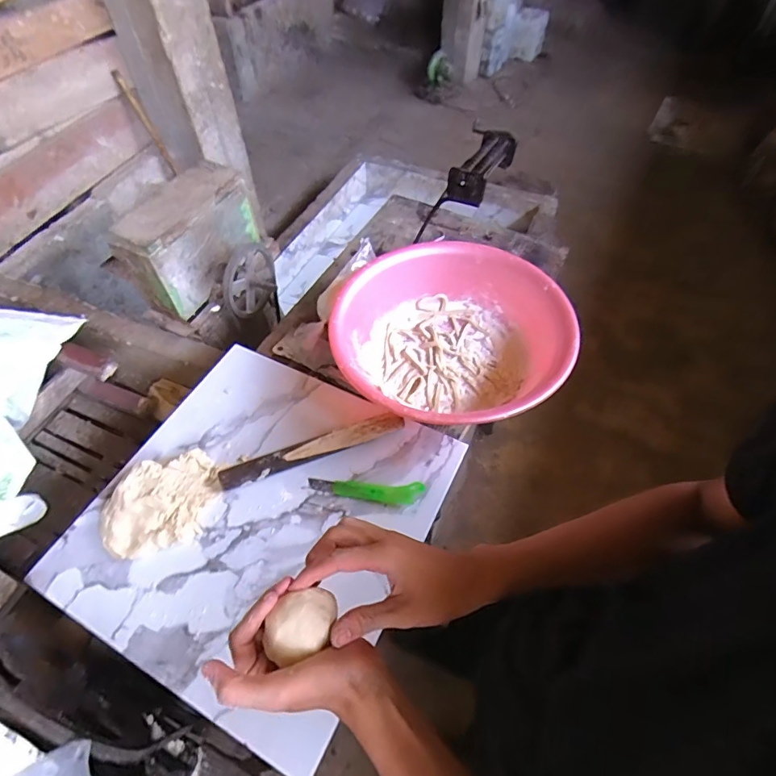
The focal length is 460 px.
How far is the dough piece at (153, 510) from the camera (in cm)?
70.9
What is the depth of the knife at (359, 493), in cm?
72.1
